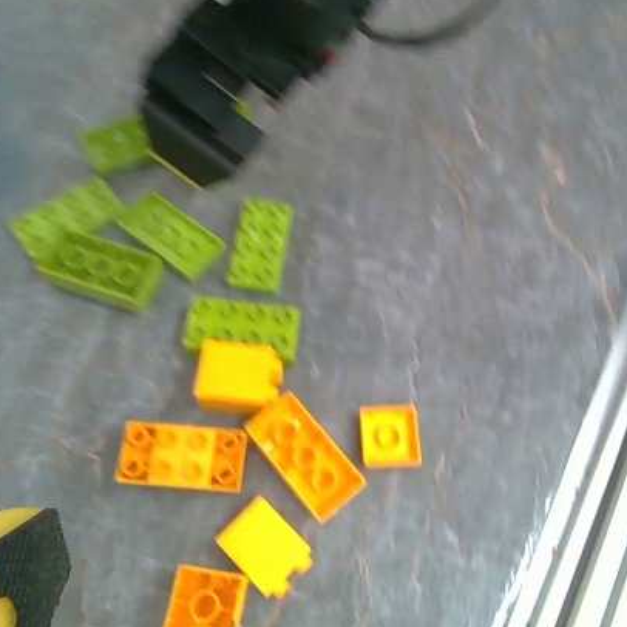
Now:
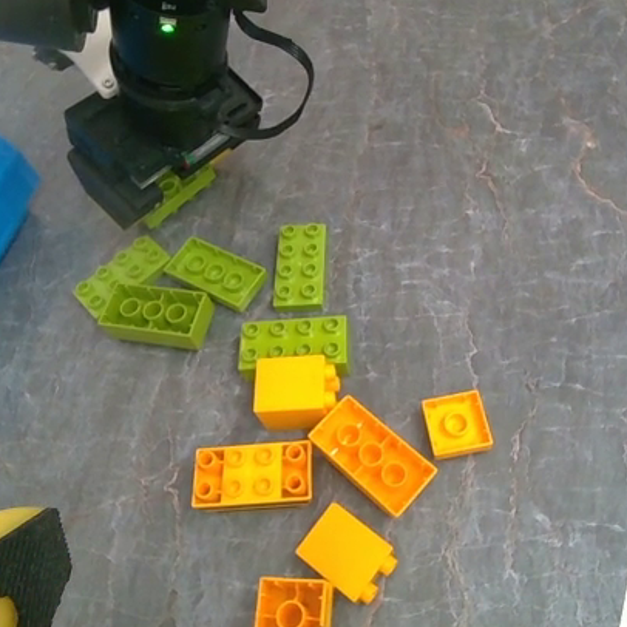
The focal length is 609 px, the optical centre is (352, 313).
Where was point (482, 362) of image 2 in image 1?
[422, 377]
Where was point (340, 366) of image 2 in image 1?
[287, 362]
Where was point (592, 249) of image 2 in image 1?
[542, 283]
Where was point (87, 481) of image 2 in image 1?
[3, 433]
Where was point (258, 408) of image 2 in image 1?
[199, 391]
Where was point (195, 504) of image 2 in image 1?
[119, 478]
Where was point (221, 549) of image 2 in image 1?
[139, 524]
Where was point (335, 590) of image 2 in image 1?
[250, 584]
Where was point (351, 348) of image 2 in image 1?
[299, 343]
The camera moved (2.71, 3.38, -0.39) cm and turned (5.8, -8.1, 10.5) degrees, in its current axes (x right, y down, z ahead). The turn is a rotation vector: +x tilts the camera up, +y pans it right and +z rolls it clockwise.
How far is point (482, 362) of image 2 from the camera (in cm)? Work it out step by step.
In image 1: (422, 377)
Lens distortion: small
Without the rotation = (422, 377) rotated by (-5.8, 8.1, -10.5) degrees = (530, 420)
Shift in y = 420 - 362 = 58 px
Pixels from centre = 420 - 313 = 107 px
Depth = (focal length · move down - pixels from centre · move ahead) / shift = (609 · 3.38 - 107 · (-0.39)) / 58 = (2058.42 - (-41.73)) / 58 = 2100.15 / 58 = 36.2 cm
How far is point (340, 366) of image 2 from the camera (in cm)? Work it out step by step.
In image 1: (287, 362)
Lens distortion: small
Without the rotation = (287, 362) rotated by (-5.8, 8.1, -10.5) degrees = (388, 427)
Shift in y = 427 - 366 = 61 px
Pixels from centre = 427 - 313 = 114 px
Depth = (focal length · move down - pixels from centre · move ahead) / shift = (609 · 3.38 - 114 · (-0.39)) / 61 = (2058.42 - (-44.46)) / 61 = 2102.88 / 61 = 34.5 cm
